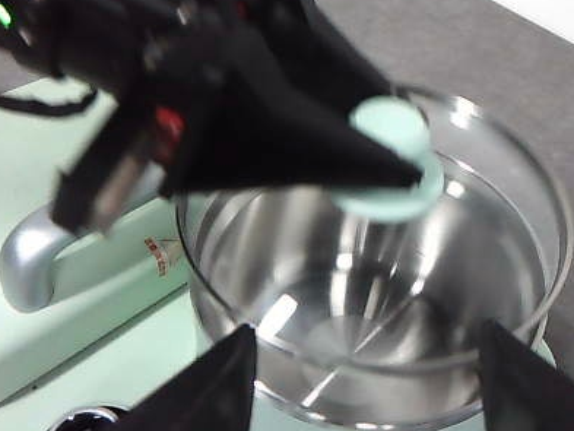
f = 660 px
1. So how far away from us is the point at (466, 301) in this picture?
Approximately 325 millimeters.
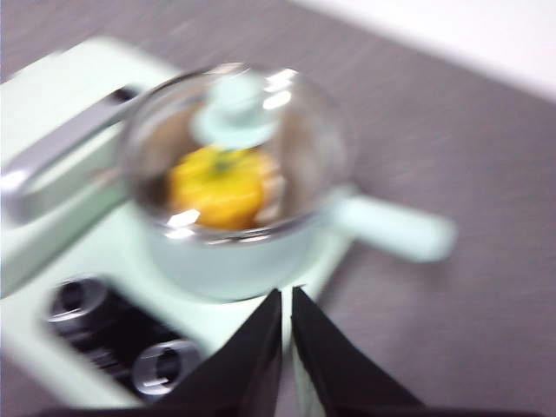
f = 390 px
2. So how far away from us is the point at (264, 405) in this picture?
Approximately 89 millimeters.
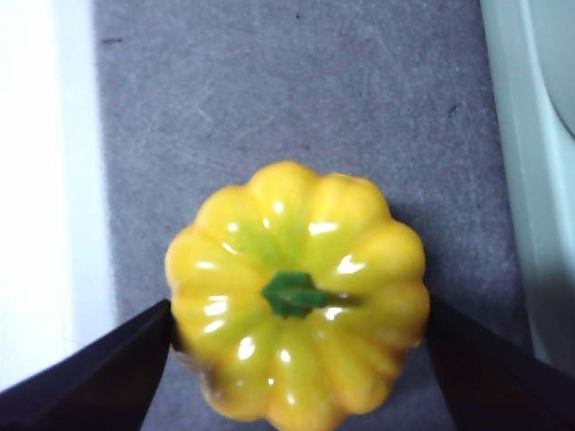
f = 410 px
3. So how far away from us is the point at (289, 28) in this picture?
Approximately 168 millimeters.
